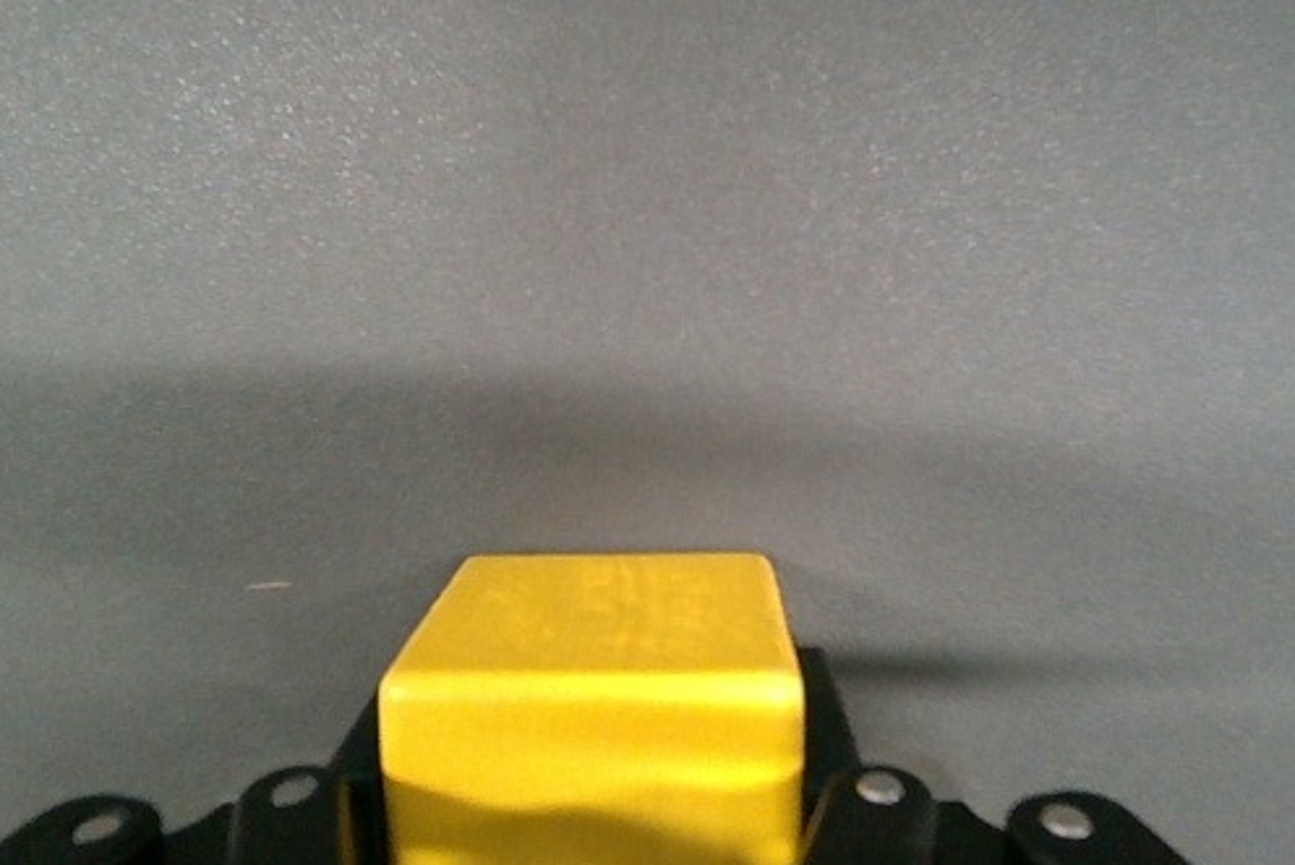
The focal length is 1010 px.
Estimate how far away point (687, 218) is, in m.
0.16
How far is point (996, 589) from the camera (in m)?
0.16
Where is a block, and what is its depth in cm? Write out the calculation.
Location: (591, 733)
Edge pixels: (382, 765), (805, 765)
Span in the image = 805 - 382 = 423 px
Actual span ≈ 4.8 cm
Distance = focal length · actual span / span in the image = 1010 · 4.8 / 423 = 11.5 cm
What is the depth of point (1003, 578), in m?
0.16
